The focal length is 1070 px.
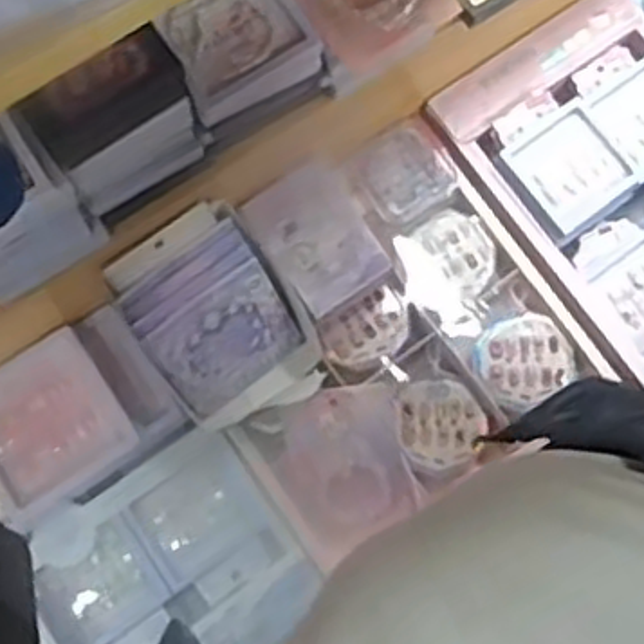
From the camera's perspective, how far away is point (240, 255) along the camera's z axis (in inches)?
32.79

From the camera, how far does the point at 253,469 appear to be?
34.45 inches

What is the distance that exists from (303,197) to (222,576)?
0.31m

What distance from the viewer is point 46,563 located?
2.874 ft

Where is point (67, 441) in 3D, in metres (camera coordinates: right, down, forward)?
(-0.196, 0.091, 0.842)

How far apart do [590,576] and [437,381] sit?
0.55 metres

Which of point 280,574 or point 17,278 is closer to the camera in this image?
point 17,278

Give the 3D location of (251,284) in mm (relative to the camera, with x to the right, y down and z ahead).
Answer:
(-55, -30, 842)

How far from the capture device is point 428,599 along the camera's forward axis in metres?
0.40

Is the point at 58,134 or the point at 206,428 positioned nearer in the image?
the point at 58,134

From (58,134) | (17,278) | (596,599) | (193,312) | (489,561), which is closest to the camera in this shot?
(596,599)

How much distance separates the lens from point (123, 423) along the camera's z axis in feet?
2.78

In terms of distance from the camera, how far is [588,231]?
94.2 centimetres

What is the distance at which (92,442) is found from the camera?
0.84 meters

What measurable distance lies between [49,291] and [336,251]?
9.13 inches

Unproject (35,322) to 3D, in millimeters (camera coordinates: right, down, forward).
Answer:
(-229, -1, 867)

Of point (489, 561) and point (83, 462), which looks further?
point (83, 462)

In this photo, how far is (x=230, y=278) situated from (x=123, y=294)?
81 millimetres

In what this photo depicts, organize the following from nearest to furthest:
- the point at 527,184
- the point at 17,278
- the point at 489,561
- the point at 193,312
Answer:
the point at 489,561, the point at 17,278, the point at 193,312, the point at 527,184

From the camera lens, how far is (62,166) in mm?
664

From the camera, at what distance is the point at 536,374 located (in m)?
0.91

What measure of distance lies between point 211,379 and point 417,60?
0.32 metres

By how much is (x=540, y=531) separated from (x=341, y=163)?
1.763 feet
